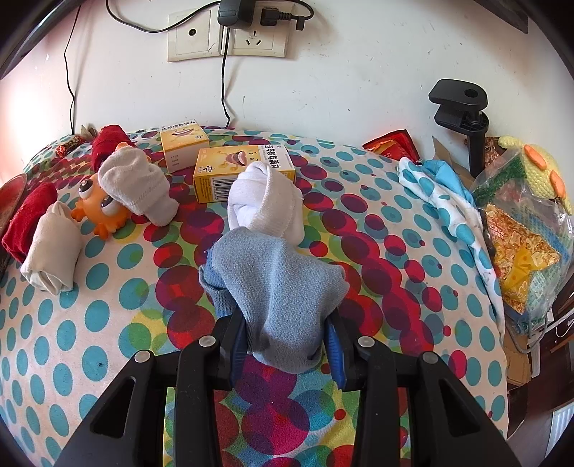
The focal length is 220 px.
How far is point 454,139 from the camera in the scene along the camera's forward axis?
251 millimetres

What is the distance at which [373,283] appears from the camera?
0.488ft

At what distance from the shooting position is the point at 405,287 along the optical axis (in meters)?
0.149

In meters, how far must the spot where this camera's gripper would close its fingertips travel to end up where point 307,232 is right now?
0.066

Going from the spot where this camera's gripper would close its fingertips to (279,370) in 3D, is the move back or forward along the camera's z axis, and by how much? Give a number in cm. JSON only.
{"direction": "back", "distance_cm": 2.4}

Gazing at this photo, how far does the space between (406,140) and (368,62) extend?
0.126 meters

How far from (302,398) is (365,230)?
0.465 feet

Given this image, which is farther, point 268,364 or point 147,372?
point 268,364

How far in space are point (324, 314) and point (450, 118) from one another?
29.6cm

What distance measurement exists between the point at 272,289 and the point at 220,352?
0.036m

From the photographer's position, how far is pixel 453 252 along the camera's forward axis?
181mm

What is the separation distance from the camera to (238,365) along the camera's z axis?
0.076m

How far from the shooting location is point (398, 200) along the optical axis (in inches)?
8.75

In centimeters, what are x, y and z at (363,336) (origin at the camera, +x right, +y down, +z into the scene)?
(3.1, 3.7, 8.0)

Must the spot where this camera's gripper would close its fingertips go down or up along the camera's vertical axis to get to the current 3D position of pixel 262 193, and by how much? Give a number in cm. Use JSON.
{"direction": "up", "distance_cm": 6.7}

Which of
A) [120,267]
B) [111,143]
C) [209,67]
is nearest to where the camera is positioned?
[120,267]

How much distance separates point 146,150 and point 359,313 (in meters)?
0.315

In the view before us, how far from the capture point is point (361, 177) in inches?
9.50

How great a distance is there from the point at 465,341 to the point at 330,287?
13.8 centimetres

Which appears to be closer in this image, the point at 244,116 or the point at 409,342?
the point at 409,342

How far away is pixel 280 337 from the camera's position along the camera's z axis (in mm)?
89

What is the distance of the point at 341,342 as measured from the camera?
0.254ft

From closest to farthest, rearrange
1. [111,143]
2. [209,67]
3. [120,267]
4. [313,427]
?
[313,427], [120,267], [111,143], [209,67]

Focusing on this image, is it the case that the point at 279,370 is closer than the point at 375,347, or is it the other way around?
the point at 375,347

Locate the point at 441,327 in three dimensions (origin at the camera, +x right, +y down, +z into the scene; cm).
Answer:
(11.8, 6.3, 12.8)

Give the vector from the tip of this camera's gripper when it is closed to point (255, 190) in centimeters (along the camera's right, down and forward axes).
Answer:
(-2.0, -7.0, 0.5)

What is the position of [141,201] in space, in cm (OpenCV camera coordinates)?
(-10.2, -3.0, 12.9)
